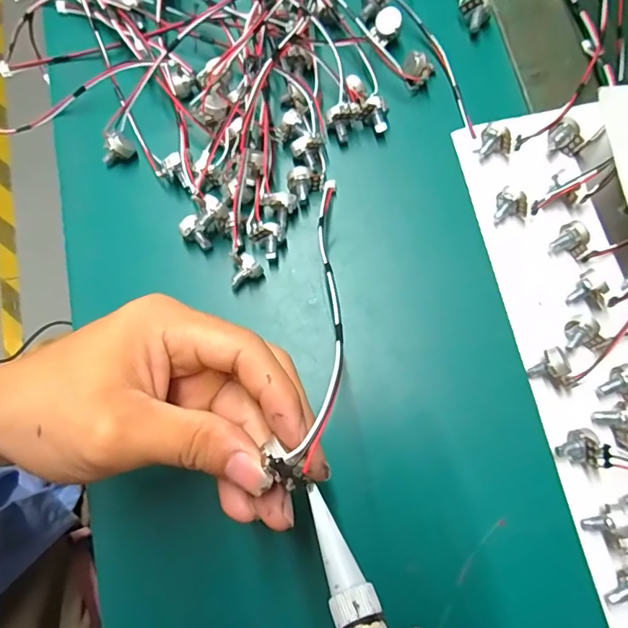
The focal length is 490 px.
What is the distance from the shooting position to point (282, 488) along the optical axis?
0.182 m

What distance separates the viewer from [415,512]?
0.267m

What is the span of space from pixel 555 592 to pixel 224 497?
7.30 inches

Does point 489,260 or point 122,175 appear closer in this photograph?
point 489,260

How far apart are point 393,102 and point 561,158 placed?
112 millimetres

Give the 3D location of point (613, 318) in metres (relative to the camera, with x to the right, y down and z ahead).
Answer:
(0.173, 0.003, 0.284)

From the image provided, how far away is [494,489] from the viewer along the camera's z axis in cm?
26.6

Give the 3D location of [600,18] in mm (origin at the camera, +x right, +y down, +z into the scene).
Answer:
(193, -199, 331)

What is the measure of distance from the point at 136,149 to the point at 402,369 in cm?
21.9

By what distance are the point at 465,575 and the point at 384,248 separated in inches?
7.26

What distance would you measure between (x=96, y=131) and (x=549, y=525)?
36.2cm

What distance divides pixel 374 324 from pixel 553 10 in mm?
255

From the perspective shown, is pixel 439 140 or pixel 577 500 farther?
pixel 439 140

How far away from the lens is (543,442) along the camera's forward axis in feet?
0.887

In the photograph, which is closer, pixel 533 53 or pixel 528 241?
pixel 528 241

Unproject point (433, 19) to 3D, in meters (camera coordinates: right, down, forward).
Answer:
(0.081, -0.200, 0.335)

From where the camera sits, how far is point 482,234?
0.969ft

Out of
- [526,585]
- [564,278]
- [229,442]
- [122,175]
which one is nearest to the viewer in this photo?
[229,442]

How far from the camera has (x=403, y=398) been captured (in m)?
0.280

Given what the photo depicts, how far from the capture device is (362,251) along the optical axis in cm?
30.0

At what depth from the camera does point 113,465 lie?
16.6cm

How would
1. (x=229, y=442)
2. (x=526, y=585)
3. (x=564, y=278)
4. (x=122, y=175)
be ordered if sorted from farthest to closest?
1. (x=122, y=175)
2. (x=564, y=278)
3. (x=526, y=585)
4. (x=229, y=442)

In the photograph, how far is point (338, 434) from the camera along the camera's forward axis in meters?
0.278
